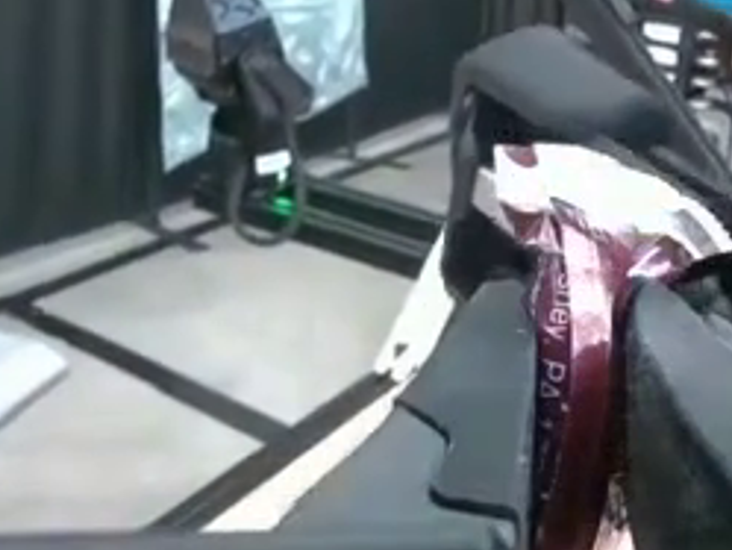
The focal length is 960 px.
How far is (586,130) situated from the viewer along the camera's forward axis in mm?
162

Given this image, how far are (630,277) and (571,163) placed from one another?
0.022 meters

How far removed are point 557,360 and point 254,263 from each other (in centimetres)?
272.3

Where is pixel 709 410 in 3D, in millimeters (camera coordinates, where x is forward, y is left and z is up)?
(75, -28, -11)

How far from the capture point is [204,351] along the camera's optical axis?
2.324 meters

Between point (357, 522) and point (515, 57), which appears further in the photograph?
point (515, 57)

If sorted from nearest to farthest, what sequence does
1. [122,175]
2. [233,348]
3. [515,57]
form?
[515,57] < [233,348] < [122,175]

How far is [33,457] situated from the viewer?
76.56 inches

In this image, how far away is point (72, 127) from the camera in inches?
101.81

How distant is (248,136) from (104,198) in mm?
2086

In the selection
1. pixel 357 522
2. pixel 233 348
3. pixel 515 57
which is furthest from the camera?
pixel 233 348

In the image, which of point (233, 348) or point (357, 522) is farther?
point (233, 348)

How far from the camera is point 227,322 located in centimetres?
246.8

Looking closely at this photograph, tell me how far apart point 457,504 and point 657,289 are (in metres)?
0.048

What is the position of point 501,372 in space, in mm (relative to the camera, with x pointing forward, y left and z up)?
(82, -12, -8)

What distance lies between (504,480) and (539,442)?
2.8 cm

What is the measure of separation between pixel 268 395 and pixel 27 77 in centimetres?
99.6

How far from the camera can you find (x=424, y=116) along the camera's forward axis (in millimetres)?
3679

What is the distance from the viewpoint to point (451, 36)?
365.5 centimetres

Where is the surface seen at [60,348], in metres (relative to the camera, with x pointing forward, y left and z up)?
(2.315, 0.678, -0.158)

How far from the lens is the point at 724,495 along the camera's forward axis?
7.0 cm

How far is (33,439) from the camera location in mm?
2005
